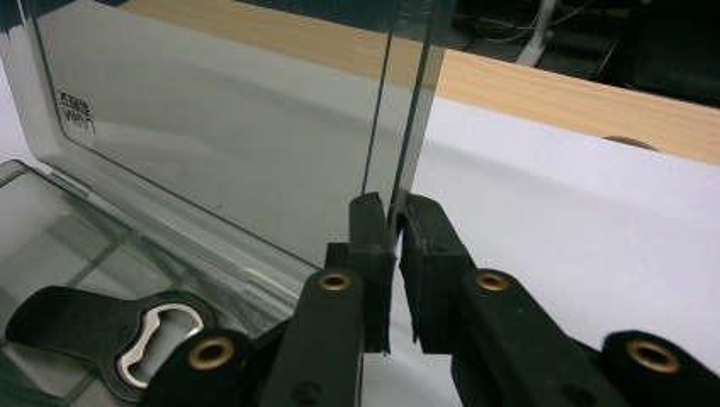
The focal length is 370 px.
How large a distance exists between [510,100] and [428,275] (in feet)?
0.826

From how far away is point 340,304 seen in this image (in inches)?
2.62

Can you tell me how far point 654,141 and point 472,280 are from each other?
26.0 cm

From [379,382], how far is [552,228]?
0.115 meters

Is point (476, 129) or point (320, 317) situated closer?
point (320, 317)

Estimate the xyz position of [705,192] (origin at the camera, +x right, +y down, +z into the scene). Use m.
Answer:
(0.182, -0.006, 0.192)

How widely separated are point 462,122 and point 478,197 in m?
0.062

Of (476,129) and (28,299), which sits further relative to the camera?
(476,129)

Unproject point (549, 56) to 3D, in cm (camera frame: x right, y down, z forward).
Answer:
(72.7, -56.2, 139.4)

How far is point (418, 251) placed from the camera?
0.082 m

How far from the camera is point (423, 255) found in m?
0.079

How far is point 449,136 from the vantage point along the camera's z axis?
0.233 m

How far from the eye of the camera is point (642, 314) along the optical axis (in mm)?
157

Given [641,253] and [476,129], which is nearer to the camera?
[641,253]

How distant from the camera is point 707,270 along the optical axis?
167 mm

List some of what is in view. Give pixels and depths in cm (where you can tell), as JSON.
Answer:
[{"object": "opener", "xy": [102, 326], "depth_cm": 15.4}, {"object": "lid", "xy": [213, 128]}]

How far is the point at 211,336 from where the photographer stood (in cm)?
6.2

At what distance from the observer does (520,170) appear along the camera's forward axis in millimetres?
211
